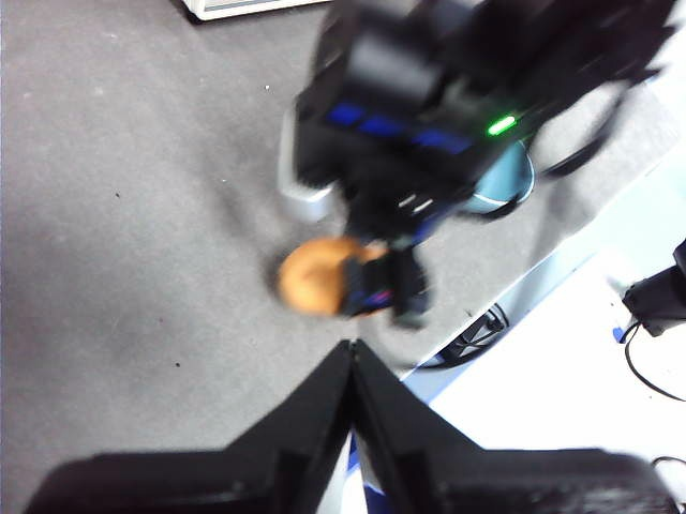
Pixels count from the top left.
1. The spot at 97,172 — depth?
390 mm.
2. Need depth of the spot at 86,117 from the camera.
407 mm.
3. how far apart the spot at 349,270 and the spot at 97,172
218 mm.
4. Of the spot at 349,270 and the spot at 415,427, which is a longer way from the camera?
The spot at 349,270.
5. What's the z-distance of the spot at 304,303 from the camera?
380 mm.
